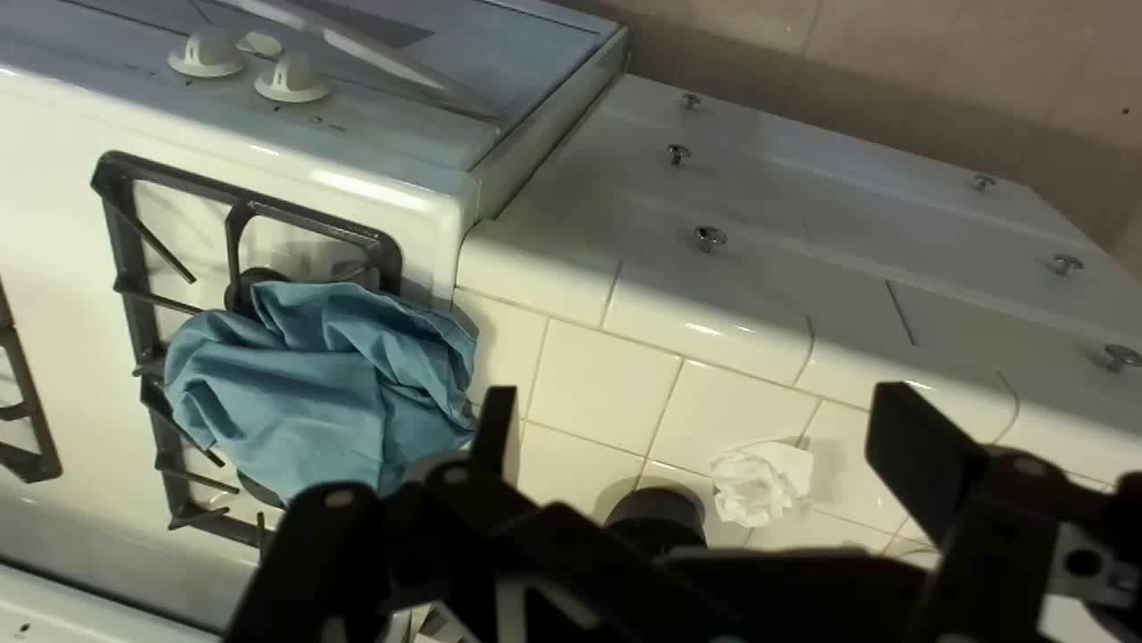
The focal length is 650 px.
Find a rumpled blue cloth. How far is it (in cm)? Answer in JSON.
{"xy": [312, 402], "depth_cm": 51.2}
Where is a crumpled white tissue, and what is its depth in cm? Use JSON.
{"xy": [759, 485], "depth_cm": 56.5}
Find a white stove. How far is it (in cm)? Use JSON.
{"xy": [53, 231], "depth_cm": 56.9}
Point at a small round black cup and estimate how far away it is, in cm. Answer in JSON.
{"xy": [657, 511], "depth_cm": 58.7}
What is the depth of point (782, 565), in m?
0.094
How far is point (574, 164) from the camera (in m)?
0.692
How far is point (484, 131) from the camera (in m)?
0.556
